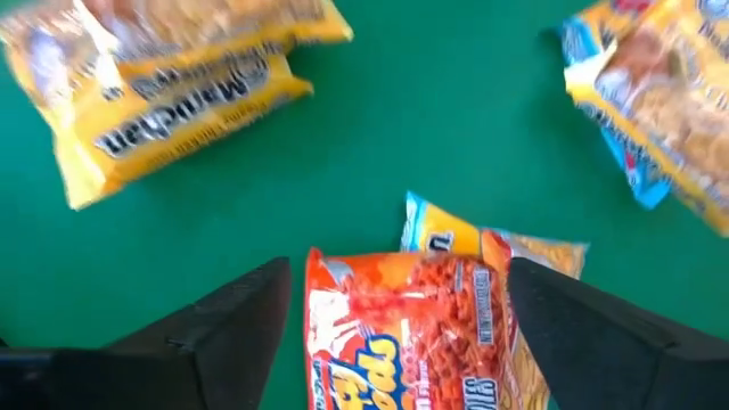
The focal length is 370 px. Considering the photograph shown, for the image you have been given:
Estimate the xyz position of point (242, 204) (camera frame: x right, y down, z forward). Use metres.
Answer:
(-0.080, -0.003, 0.235)

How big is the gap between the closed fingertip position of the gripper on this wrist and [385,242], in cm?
13.5

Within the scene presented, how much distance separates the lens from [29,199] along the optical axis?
0.719 ft

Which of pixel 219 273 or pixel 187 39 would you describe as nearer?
pixel 187 39

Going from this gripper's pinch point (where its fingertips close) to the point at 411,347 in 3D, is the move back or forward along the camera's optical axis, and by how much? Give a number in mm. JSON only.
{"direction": "forward", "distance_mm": 61}

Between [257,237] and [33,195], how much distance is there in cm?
13.5

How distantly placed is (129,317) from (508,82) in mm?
295

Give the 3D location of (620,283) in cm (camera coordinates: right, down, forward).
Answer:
(18.2, 5.3, 26.3)

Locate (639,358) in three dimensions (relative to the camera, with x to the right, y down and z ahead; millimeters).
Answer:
(45, 25, 61)

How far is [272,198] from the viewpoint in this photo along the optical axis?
0.237 m

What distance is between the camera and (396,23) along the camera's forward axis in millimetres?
259

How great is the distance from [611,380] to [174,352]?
0.076m

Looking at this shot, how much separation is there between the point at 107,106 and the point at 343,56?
0.471 feet

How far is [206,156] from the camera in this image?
23.4cm

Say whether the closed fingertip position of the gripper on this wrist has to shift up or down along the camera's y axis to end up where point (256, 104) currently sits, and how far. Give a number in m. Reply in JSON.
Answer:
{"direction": "up", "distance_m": 0.082}

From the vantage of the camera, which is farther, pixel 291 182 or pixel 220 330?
pixel 291 182

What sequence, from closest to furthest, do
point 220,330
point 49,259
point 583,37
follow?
point 220,330 < point 49,259 < point 583,37

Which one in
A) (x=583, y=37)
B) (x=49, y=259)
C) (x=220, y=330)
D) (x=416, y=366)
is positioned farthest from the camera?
(x=583, y=37)

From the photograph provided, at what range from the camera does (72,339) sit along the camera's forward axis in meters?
0.216

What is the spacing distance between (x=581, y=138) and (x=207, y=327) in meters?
0.285

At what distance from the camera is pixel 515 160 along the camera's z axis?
0.856 ft

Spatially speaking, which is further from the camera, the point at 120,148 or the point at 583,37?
the point at 583,37

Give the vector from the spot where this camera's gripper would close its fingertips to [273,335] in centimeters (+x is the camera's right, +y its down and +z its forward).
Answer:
(-3.3, 1.2, -1.8)

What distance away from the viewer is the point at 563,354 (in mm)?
81

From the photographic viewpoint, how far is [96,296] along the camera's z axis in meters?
0.220

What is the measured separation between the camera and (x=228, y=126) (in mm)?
219

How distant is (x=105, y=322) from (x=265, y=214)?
114 millimetres
